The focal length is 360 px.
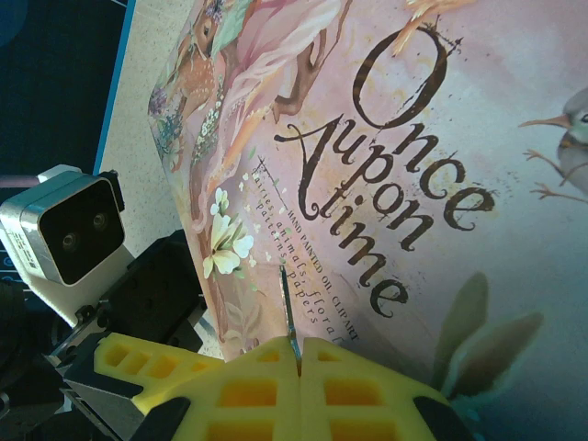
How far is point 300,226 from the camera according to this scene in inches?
4.49

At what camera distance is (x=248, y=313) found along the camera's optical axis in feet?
0.412

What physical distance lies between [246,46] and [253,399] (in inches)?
5.15

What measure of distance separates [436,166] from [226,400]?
0.068 m

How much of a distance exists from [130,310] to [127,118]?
0.400 metres

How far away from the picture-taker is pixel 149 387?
134mm

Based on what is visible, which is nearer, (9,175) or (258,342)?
(258,342)

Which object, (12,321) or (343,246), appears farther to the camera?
(12,321)

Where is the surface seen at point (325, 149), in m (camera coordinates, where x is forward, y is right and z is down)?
(0.109, 0.009, -0.023)

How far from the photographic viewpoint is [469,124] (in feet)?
0.260

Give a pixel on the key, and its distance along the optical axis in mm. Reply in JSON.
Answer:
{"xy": [289, 312], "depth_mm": 110}

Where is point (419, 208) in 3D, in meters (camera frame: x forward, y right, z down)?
(0.086, 0.030, -0.004)

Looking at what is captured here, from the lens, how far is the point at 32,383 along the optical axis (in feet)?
0.760

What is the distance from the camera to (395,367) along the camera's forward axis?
86 millimetres

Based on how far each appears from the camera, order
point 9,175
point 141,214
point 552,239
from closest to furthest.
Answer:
1. point 552,239
2. point 141,214
3. point 9,175

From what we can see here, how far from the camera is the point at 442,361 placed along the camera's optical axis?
0.079 m

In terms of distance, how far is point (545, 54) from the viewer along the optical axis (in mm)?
70

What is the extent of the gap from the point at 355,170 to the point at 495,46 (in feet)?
0.140
